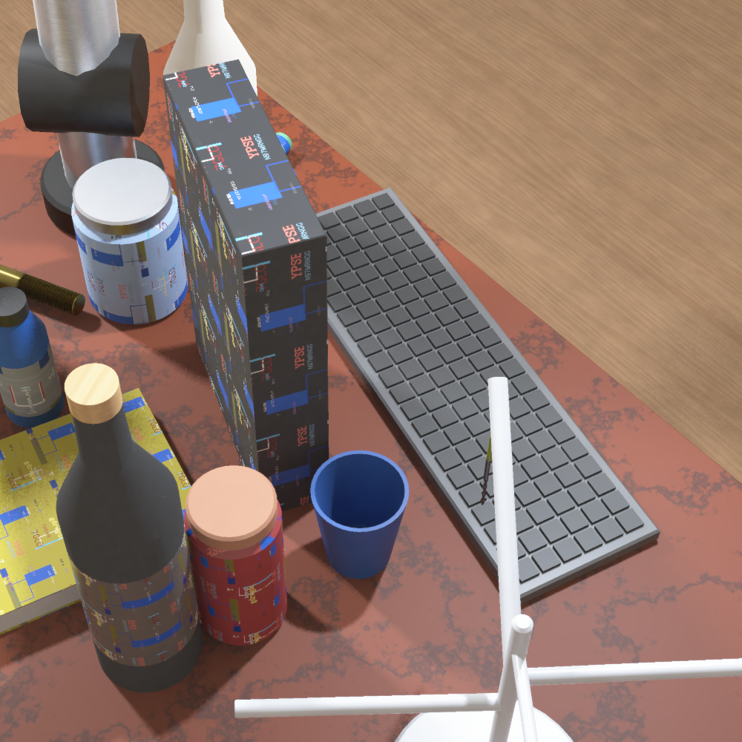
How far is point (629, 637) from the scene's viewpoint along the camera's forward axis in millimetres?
995

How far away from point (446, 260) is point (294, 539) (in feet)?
1.03

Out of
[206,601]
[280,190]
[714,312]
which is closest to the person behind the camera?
[280,190]

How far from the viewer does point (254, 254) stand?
83.5cm

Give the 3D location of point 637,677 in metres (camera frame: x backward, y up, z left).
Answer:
(-0.776, -0.176, -0.153)

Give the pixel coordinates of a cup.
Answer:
(359,504)

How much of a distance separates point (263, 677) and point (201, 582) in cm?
9.4

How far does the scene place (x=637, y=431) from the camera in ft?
3.66

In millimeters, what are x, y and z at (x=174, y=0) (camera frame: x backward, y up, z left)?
(-2753, 754, 399)

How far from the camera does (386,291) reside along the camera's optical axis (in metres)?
1.19

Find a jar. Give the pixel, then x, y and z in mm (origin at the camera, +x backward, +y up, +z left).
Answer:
(237, 554), at (-888, -121, 88)

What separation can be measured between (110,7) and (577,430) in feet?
1.70

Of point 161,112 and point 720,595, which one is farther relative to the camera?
point 161,112

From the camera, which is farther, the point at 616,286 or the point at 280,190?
the point at 616,286

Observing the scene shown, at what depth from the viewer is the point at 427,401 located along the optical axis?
1.11 metres

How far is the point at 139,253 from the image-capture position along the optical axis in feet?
3.64

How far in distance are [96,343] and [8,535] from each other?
8.48 inches

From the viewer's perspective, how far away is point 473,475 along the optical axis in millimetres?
1067

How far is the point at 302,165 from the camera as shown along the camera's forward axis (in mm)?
1316
